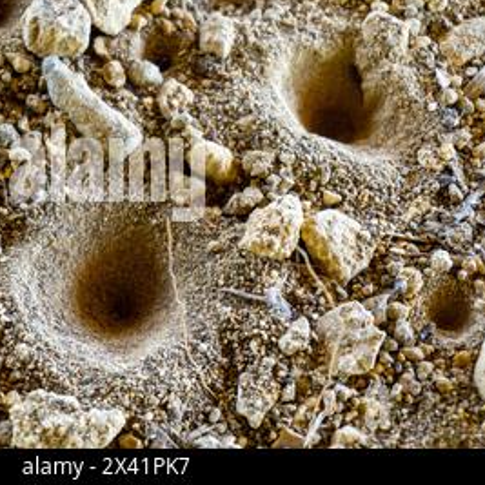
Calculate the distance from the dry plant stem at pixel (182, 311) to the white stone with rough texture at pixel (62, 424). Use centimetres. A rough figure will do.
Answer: 4 cm
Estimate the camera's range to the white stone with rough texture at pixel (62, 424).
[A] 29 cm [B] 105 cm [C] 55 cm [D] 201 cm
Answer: [A] 29 cm
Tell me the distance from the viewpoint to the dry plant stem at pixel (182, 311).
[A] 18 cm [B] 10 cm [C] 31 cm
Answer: [C] 31 cm
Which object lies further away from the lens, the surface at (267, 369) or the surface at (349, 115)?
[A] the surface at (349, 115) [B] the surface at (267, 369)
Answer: [A] the surface at (349, 115)
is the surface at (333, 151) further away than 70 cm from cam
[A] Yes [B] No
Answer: [B] No
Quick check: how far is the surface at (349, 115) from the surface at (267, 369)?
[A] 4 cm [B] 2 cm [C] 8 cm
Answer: [C] 8 cm
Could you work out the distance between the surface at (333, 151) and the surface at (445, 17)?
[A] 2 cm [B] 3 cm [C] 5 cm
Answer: [C] 5 cm
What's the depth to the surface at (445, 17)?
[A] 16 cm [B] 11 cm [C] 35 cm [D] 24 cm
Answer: [C] 35 cm
